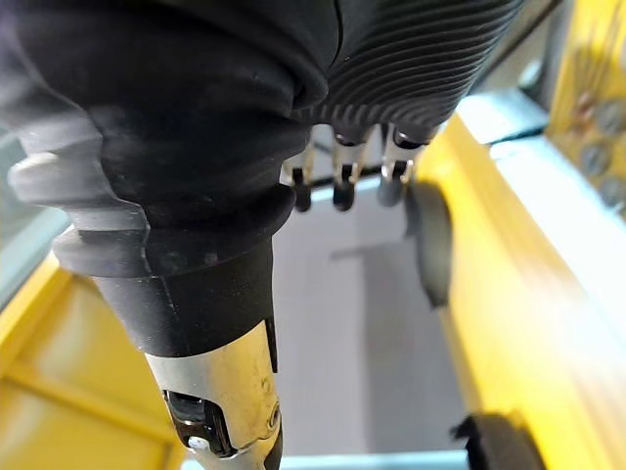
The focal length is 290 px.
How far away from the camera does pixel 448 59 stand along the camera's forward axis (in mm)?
71

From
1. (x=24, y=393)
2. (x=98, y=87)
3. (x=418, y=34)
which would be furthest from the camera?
(x=24, y=393)

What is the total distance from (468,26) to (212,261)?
0.075 metres

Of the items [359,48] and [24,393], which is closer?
[359,48]

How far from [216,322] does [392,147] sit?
0.378 ft

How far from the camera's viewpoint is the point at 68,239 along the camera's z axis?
6.0 centimetres

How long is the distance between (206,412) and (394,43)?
0.345 ft

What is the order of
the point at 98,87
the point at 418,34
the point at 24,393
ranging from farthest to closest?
the point at 24,393 > the point at 418,34 > the point at 98,87

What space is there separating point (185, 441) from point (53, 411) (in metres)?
0.683

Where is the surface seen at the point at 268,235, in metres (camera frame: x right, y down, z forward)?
(-0.009, -0.003, 0.069)

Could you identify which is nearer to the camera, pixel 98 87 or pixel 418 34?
pixel 98 87

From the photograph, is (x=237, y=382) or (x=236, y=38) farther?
(x=237, y=382)

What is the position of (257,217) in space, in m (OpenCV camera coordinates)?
(-0.011, -0.006, 0.066)

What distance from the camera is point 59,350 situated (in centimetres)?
56.5

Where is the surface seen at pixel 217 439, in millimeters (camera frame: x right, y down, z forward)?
(-25, 55, 85)

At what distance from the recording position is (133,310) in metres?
0.069

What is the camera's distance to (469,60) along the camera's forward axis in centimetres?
7.1

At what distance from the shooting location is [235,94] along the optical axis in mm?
54

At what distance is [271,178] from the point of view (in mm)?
67

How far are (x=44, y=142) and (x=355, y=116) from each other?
7.4cm

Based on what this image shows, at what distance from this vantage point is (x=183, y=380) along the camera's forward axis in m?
0.079

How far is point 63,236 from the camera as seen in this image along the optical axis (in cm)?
6.2

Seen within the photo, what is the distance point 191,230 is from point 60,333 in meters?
0.698
